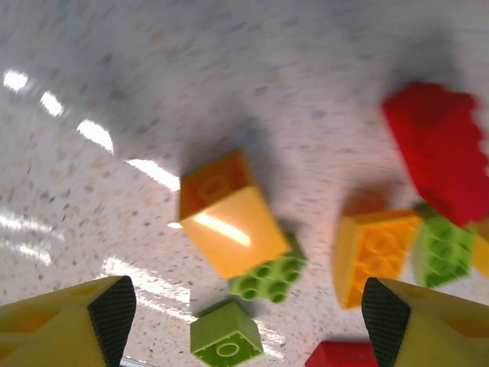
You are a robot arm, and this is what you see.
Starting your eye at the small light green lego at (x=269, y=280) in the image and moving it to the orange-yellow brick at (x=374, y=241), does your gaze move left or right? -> right
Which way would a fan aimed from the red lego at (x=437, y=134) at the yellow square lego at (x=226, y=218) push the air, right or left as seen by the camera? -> left
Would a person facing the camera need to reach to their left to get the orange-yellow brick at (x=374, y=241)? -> yes
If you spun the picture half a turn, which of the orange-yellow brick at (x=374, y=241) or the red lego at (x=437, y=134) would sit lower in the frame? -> the red lego
